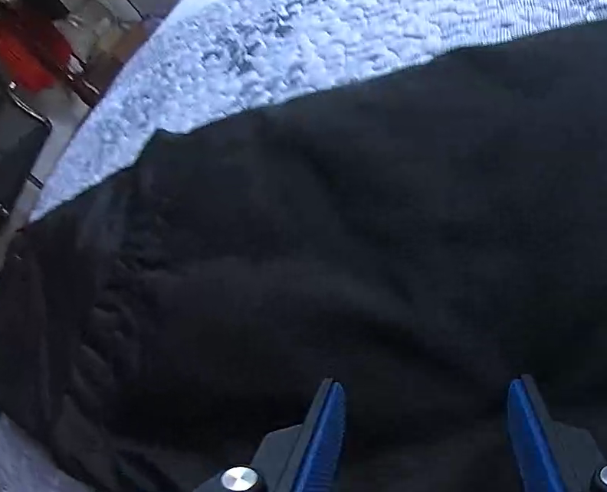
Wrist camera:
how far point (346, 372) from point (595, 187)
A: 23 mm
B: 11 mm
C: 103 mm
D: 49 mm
C
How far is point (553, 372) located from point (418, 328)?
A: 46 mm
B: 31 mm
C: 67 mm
A
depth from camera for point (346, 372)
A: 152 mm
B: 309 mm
A
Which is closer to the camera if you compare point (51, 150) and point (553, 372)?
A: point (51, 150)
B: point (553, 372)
B
